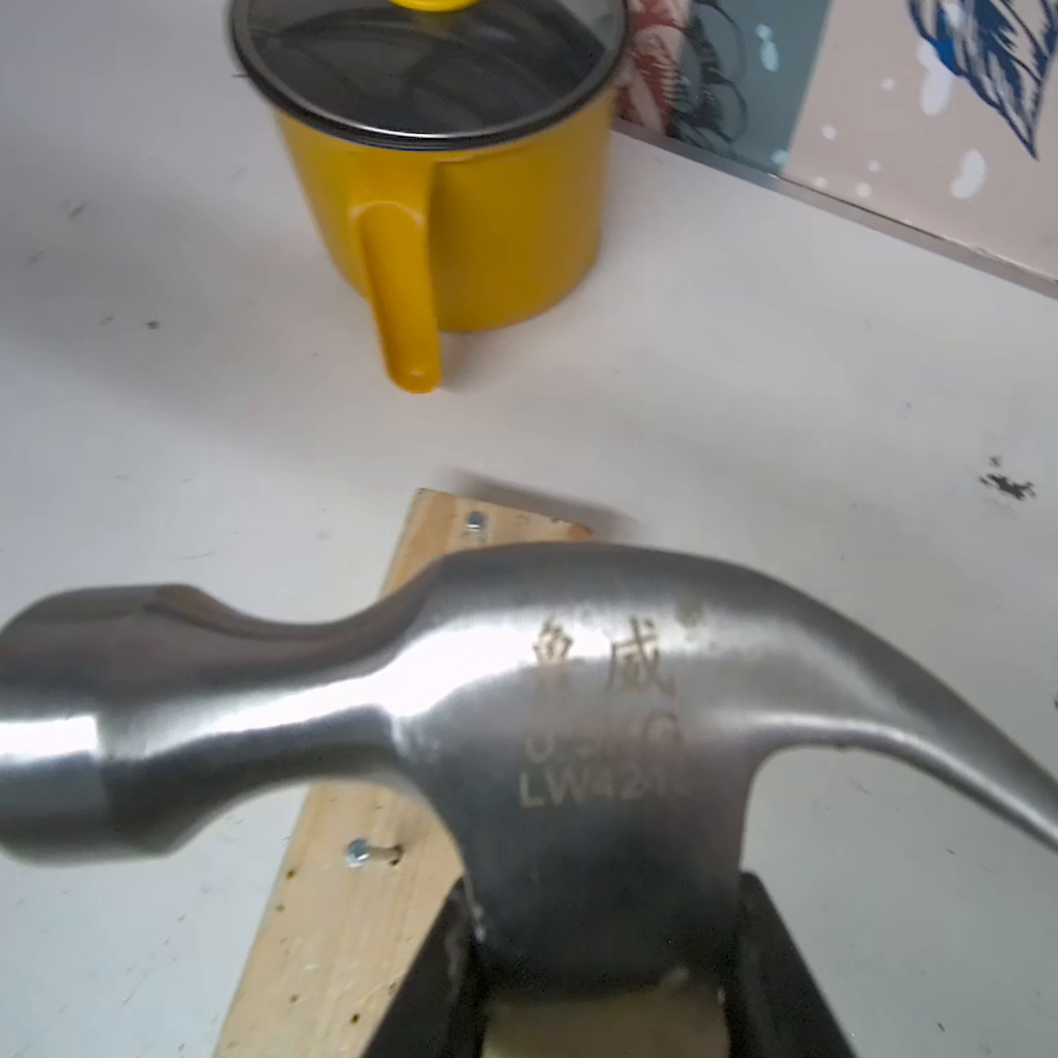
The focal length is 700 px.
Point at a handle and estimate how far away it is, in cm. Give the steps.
Pixel: (395, 176)
Edges: (392, 153), (396, 383)
Span in pixels = sqrt((396 - 392)^2 + (383 - 153)^2) = 230 px
True span ≈ 9.5 cm
Distance from the camera = focal length * true span / span in pixels = 700 * 9.5 / 230 = 28.9 cm
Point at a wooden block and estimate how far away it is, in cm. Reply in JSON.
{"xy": [346, 920], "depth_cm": 23.2}
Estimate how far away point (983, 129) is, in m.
0.422
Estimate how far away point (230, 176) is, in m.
0.428
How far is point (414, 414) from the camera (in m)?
0.364
